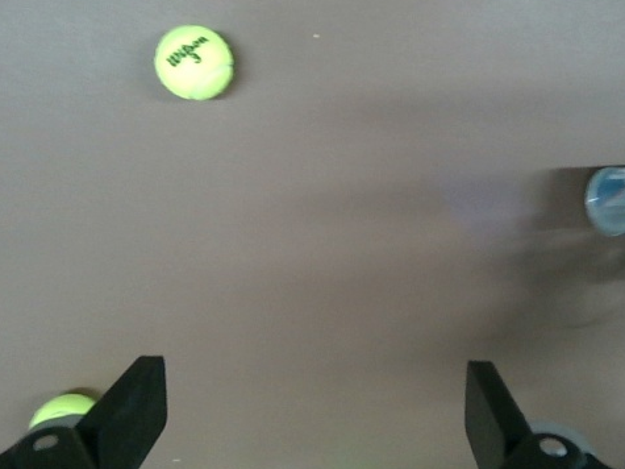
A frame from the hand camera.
With respect to the gripper tips, the lateral displacement of the tennis ball located at (194, 59) is 5.0in to the left.
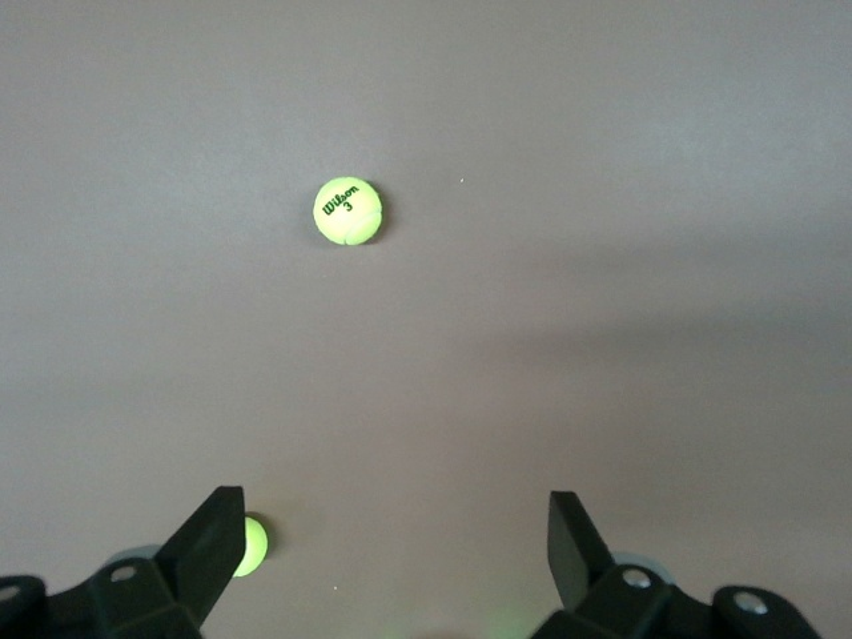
With respect to the gripper tips, the lateral displacement of the tennis ball located at (348, 205) is 2.7in to the left.
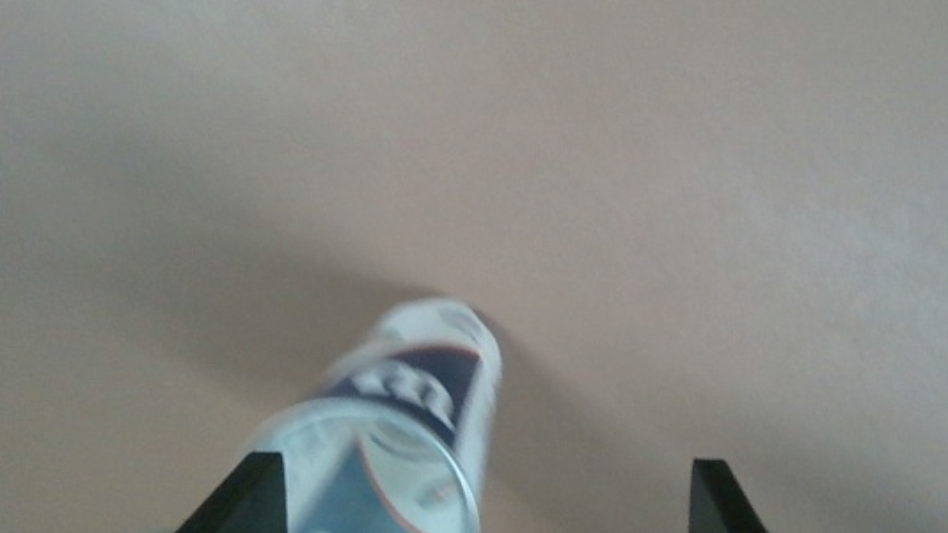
With respect to the gripper tips, the lateral displacement of the can is 1.5in to the left.
